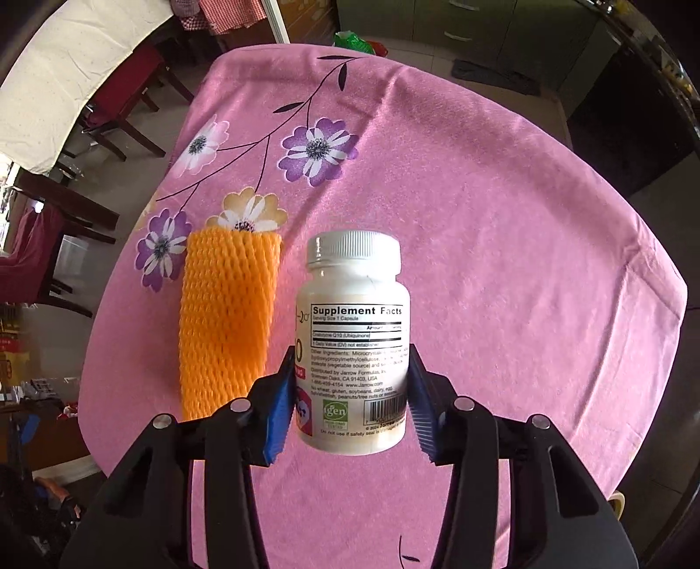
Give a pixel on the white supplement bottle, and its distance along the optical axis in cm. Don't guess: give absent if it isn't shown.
(354, 342), 7.6 centimetres
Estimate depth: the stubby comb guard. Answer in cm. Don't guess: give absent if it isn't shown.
absent
